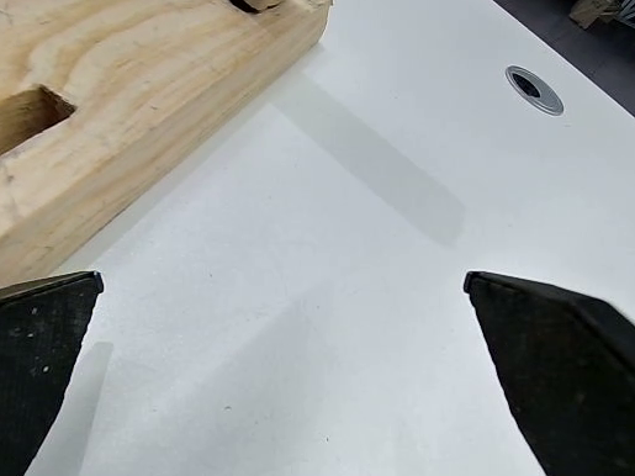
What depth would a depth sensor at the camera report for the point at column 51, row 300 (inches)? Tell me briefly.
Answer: Close to 2.8 in.
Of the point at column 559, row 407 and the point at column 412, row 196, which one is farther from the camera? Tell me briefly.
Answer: I'd go with the point at column 412, row 196.
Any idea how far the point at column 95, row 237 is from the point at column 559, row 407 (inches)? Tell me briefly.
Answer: Around 5.1 in, point to point.
